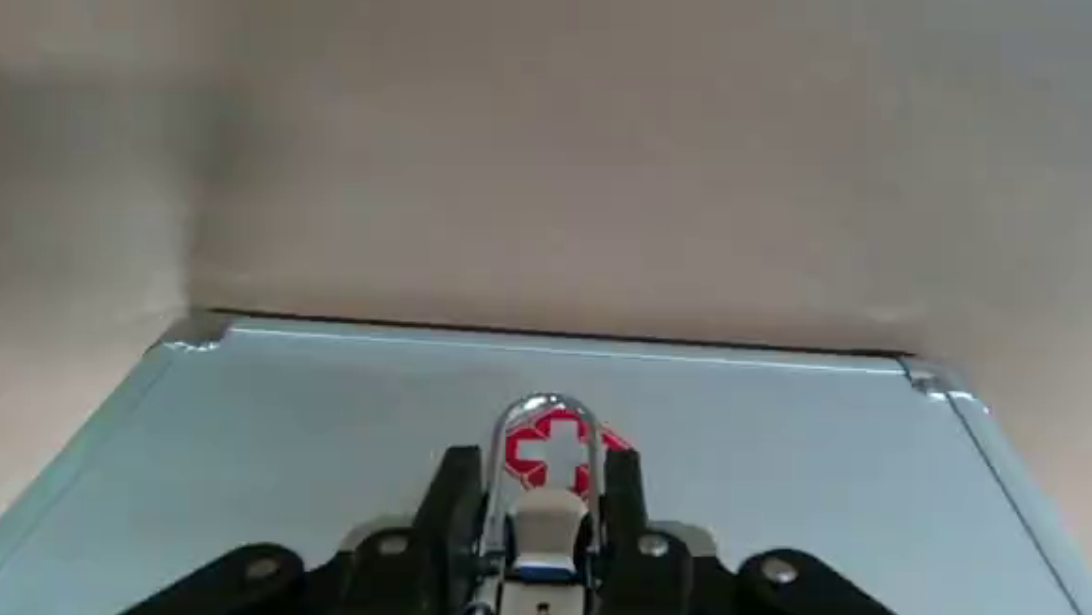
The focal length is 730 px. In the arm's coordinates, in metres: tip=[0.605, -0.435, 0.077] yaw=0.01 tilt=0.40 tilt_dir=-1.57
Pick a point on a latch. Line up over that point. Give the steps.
Latch: pixel (546, 512)
Where the gripper would land: (545, 487)
Error right in the image ≈ 0.000 m
Error up in the image ≈ -0.001 m
Image right, in the arm's axes = (cos(yaw), sin(yaw)) = (cos(0.01), sin(0.01)) = (1.000, 0.010)
Image up, in the arm's axes = (-sin(yaw), cos(yaw)) = (-0.010, 1.000)
Move = error right * image right + error up * image up = 0.000 * (1.000, 0.010) + (-0.001) * (-0.010, 1.000) = (0.000, -0.001) m
New position = tip + move = (0.605, -0.435) + (0.000, -0.001) = (0.605, -0.436) m
Length of the move = sqrt(0.000^2 + (-0.001)^2) = 0.001 m
Lined up already (within 0.02 m)? 0.001 < 0.02, so yes
